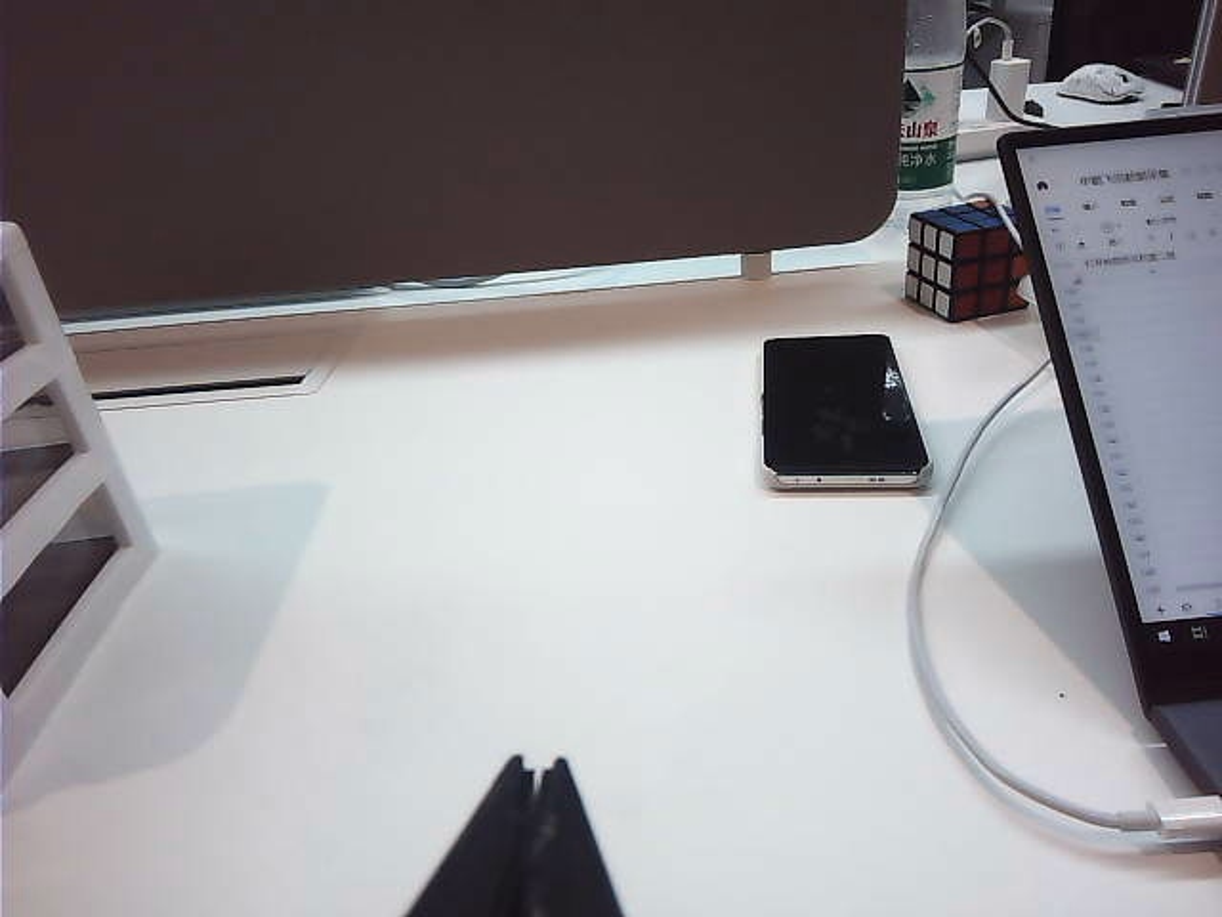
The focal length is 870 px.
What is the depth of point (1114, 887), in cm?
23.6
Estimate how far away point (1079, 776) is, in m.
0.268
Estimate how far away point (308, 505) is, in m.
0.442
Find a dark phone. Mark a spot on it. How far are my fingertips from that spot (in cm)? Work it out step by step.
Where the fingertips would meet: pixel (540, 793), depth ≈ 9.6 cm
Dark phone: pixel (842, 428), depth ≈ 44.3 cm
Forward = object depth - fingertip depth = 44.3 - 9.6 = 34.7 cm
Right of the fingertips ≈ 12.2 cm
Down from the fingertips ≈ -5.1 cm
Total distance = sqrt(forward^2 + right^2 + down^2) = sqrt(34.7^2 + 12.2^2 + (-5.1)^2) = 37.1 cm
